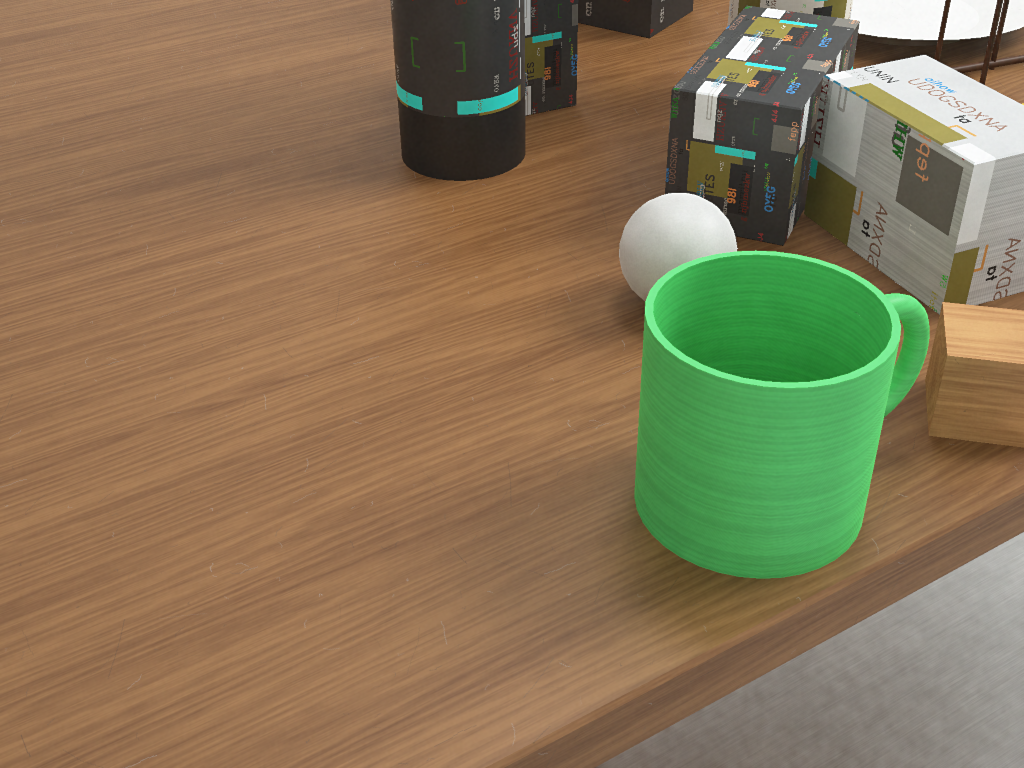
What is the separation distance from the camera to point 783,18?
0.717m

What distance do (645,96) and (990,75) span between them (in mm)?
239

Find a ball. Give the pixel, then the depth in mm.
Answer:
[671, 238], 573 mm

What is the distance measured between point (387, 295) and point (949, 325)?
26.9 cm

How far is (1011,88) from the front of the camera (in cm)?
82.6

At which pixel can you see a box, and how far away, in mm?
(923, 178), 588 mm

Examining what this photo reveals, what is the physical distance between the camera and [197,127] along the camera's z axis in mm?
794

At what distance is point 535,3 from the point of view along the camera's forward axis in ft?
2.494

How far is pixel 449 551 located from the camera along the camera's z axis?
0.475 meters

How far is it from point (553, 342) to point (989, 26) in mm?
505

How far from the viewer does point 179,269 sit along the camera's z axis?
0.650 metres

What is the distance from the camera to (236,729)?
0.408 meters

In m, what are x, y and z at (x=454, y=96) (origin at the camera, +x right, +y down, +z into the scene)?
(-0.032, -0.162, 0.697)

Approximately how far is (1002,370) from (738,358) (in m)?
0.106

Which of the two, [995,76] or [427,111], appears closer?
[427,111]

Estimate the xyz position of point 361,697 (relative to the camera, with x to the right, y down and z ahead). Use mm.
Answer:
(-51, 106, 418)

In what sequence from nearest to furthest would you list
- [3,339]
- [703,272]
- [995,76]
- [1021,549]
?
[703,272]
[3,339]
[995,76]
[1021,549]

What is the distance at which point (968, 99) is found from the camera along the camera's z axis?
24.06 inches

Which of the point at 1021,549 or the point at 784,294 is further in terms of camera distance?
the point at 1021,549
